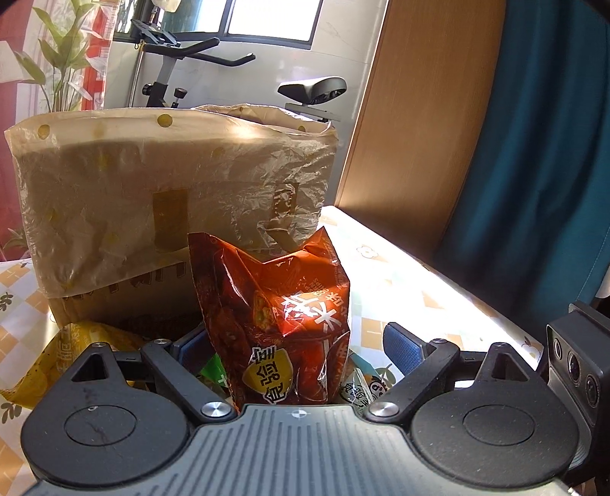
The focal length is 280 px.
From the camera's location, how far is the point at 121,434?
0.04 meters

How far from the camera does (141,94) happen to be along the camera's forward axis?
114.4cm

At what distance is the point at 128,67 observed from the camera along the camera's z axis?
101.1 cm

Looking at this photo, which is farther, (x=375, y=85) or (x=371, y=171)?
(x=371, y=171)

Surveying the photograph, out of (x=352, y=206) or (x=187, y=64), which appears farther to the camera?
(x=187, y=64)

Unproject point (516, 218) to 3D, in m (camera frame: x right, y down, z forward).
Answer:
(0.445, -0.083, 0.459)

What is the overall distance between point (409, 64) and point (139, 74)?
134.5 centimetres

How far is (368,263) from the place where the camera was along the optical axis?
47.6 centimetres

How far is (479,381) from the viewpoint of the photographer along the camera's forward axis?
0.07m

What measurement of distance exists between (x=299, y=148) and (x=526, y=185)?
1.633 feet

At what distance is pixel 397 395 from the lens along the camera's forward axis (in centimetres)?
6.6

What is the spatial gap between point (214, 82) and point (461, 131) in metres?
1.10

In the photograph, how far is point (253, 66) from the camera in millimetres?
1042

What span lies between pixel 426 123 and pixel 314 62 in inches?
28.91

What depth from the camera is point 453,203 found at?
60.3 centimetres

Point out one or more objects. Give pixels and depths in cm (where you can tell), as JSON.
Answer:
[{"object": "blue curtain", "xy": [534, 152], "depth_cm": 39.2}, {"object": "yellow bag", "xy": [72, 355]}, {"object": "upright orange-red snack bag", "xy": [282, 316]}, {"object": "plastic-lined cardboard box", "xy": [160, 198]}, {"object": "exercise bike", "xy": [164, 71], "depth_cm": 86.5}]

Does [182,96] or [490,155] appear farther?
[182,96]

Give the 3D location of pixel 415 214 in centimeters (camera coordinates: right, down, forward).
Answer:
(27.9, -10.6, 65.0)
